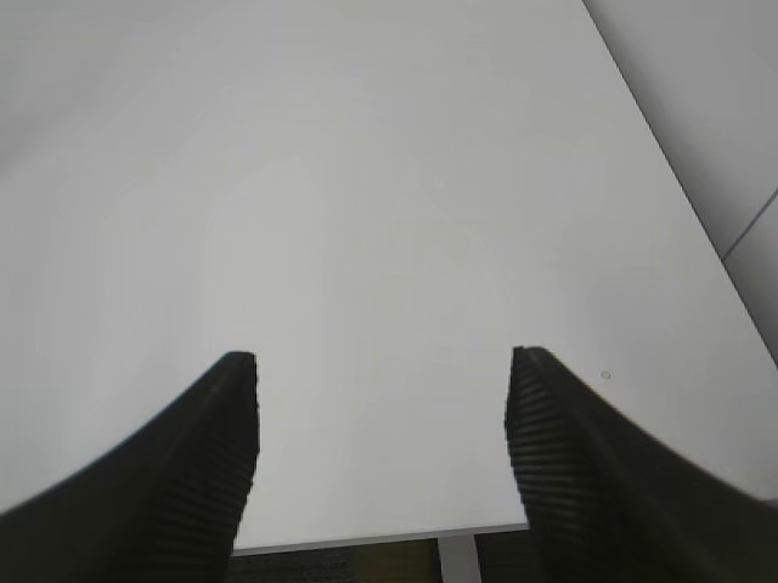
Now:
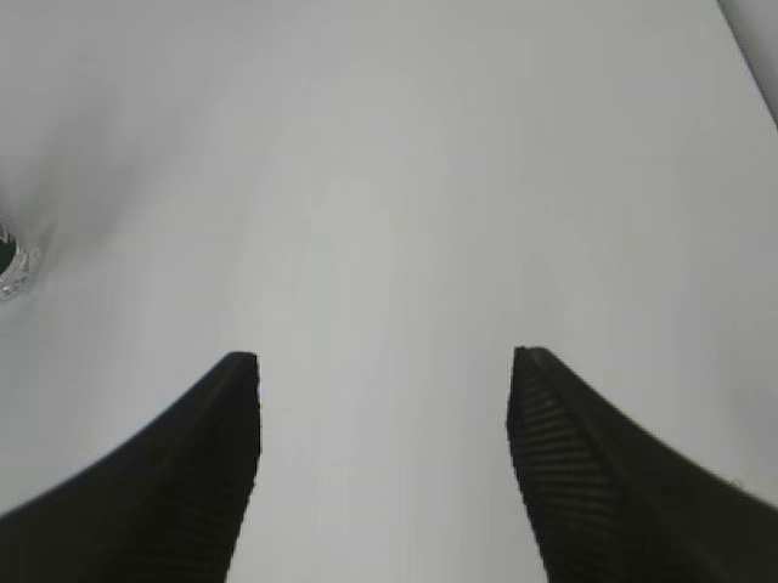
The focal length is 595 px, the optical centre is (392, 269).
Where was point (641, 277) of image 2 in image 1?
[537, 222]
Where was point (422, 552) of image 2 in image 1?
[338, 442]
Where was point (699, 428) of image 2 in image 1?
[588, 336]
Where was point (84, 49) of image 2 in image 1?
[14, 21]
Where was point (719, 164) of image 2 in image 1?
[599, 140]
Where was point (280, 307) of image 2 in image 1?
[203, 239]
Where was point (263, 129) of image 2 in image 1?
[191, 94]
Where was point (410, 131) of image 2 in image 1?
[333, 104]
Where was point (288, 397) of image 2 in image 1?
[209, 314]
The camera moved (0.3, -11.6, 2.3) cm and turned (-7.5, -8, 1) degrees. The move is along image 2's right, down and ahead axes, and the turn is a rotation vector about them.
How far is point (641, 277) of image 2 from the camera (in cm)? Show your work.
Same point in image 1: (537, 222)
Lens distortion: small
Corrected for the turn = (537, 222) rotated by (7.5, 8, -1) degrees = (631, 135)
Parallax in y = 135 - 277 = -142 px
Pixels from centre = 135 - 269 = -134 px
Depth = (focal length * move down - pixels from centre * move ahead) / parallax = (595 * (-11.6) - (-134) * 2.3) / (-142) = (-6902 - (-308.2)) / (-142) = -6593.8 / (-142) = 46.4 cm
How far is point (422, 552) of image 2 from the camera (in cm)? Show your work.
Same point in image 1: (338, 442)
Lens distortion: small
Corrected for the turn = (338, 442) rotated by (7.5, 8, -1) degrees = (424, 360)
Parallax in y = 360 - 552 = -192 px
Pixels from centre = 360 - 269 = 91 px
Depth = (focal length * move down - pixels from centre * move ahead) / parallax = (595 * (-11.6) - 91 * 2.3) / (-192) = (-6902 - 209.3) / (-192) = -7111.3 / (-192) = 37.0 cm
